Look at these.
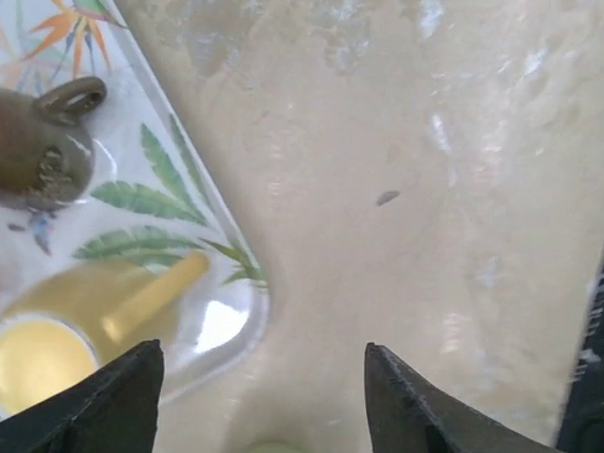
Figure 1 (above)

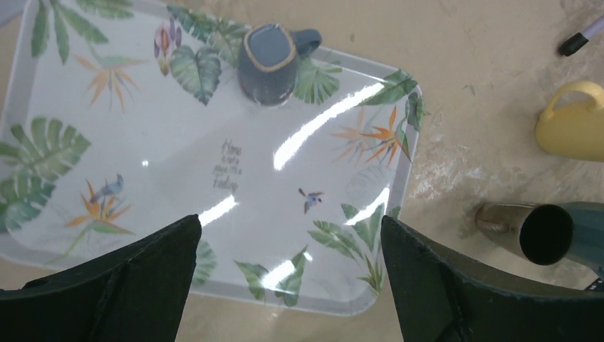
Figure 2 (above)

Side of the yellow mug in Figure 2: right.
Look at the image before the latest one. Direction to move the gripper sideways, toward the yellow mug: left.
